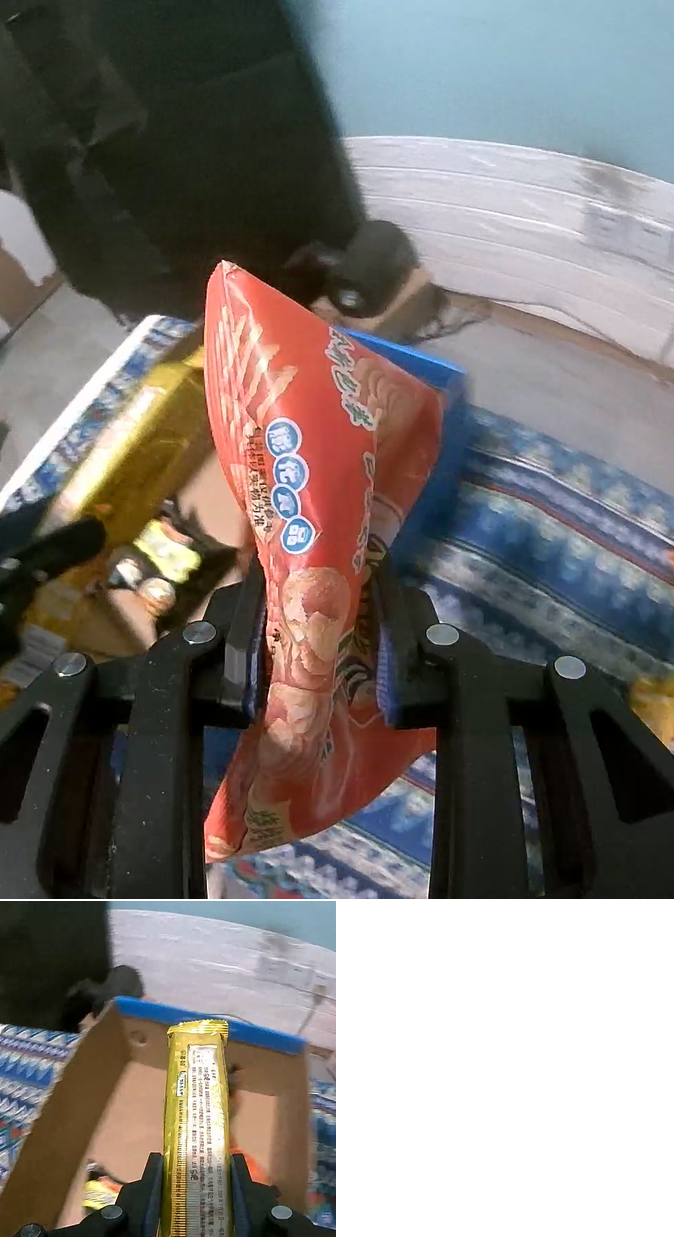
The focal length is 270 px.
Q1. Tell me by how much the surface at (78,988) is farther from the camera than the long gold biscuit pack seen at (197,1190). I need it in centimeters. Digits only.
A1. 67.9

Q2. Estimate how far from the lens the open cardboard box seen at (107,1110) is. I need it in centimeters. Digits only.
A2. 34.1

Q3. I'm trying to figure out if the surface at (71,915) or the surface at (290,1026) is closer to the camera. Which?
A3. surface at (71,915)

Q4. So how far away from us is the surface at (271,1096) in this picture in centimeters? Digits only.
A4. 35.5

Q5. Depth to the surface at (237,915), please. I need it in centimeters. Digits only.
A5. 69.9

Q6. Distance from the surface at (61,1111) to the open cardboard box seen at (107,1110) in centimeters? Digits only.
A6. 9.9

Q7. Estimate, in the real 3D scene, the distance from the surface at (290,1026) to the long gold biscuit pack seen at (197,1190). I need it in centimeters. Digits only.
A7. 94.9

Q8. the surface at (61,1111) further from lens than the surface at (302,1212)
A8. Yes

